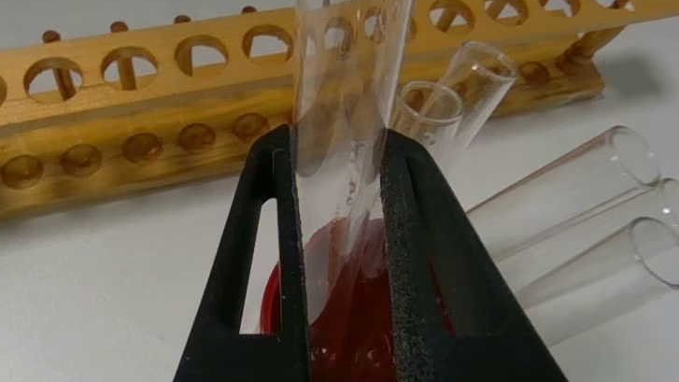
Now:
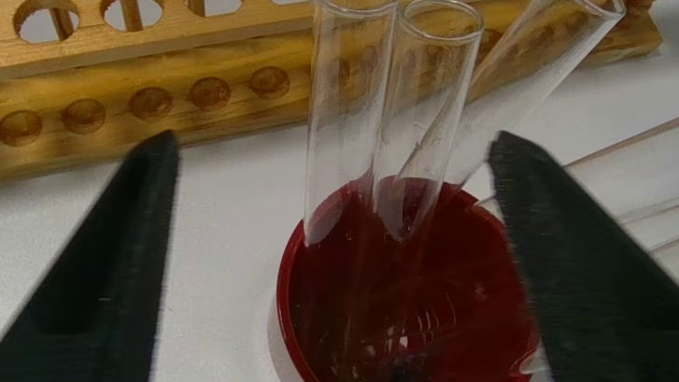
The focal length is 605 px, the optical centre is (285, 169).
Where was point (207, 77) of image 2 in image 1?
[194, 123]
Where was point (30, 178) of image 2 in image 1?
[31, 218]
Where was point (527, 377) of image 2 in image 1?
out of view
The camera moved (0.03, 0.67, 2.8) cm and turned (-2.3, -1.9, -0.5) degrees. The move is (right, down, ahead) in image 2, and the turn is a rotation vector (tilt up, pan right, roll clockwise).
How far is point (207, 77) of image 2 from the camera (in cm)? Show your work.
Match in image 1: (194, 123)
Lens distortion: small
Corrected for the turn = (194, 123) rotated by (2.3, 1.9, 0.5) degrees = (215, 98)
Shift in y = 98 − 77 = 21 px
Pixels from centre = 98 − 169 = -71 px
Depth = (focal length × move down − pixels from centre × move ahead) / shift = (605 × 0.67 − (-71) × 2.8) / 21 = (405.35 − (-198.8)) / 21 = 604.15 / 21 = 28.8 cm
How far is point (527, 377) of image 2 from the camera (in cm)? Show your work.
Match in image 1: out of view, so can't triangulate
Depth ≈ 17.2 cm
